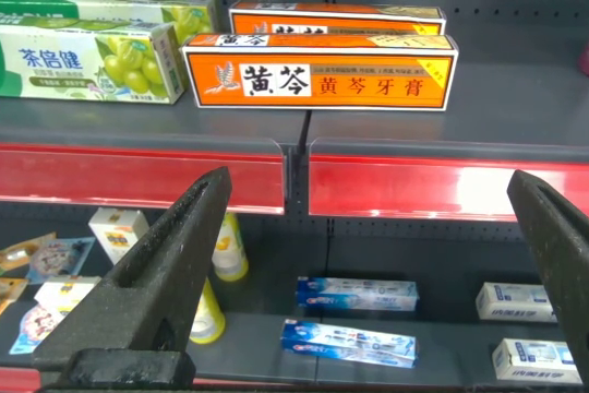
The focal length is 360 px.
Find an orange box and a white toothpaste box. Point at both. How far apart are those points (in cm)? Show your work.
Orange box: pixel (383, 72), depth: about 25.3 cm
White toothpaste box: pixel (509, 301), depth: about 57.9 cm
Difference across the image: about 35.5 cm
Depth difference = 57.9 - 25.3 = 32.6 cm
Total distance = sqrt(difference across the image^2 + depth difference^2) = sqrt(35.5^2 + 32.6^2) = 48.2 cm
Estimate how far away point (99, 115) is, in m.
0.26
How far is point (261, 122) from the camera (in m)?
0.26
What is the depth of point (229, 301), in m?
0.63
